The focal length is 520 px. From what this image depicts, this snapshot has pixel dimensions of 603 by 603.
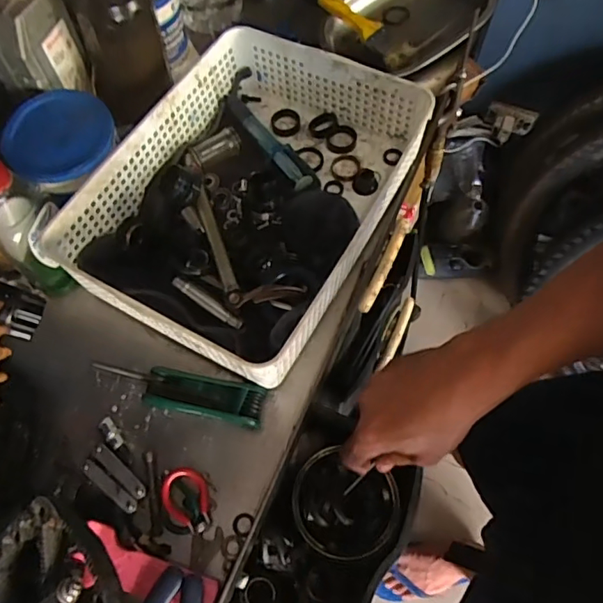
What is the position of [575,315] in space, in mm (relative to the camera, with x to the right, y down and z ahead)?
(189, 10, 358)

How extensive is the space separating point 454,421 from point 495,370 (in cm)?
4.8

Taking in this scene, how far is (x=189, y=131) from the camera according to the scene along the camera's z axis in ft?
1.87

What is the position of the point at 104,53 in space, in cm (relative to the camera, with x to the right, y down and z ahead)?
(-20.0, -25.2, 52.7)

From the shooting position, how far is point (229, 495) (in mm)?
439

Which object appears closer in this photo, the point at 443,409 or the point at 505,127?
the point at 443,409

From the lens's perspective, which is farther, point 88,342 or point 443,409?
point 88,342

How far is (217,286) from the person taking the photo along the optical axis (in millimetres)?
503

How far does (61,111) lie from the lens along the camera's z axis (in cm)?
49.5

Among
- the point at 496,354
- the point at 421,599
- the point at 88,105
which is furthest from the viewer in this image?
the point at 421,599

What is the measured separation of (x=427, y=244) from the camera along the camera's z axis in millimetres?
1396

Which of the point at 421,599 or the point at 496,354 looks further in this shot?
the point at 421,599

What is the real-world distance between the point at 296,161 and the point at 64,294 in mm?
280

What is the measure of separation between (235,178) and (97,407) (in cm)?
27.7

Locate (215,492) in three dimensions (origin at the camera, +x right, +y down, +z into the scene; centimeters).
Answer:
(-7.3, 16.2, 44.1)

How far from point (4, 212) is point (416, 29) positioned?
529 mm

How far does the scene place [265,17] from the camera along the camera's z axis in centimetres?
71.3

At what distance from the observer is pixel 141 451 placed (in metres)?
0.45

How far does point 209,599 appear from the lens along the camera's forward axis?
401 mm

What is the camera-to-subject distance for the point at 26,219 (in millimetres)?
458

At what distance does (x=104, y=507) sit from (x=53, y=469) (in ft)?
0.18

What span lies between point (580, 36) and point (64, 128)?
1037mm

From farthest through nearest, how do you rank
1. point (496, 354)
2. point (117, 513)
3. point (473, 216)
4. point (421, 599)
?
point (473, 216), point (421, 599), point (117, 513), point (496, 354)
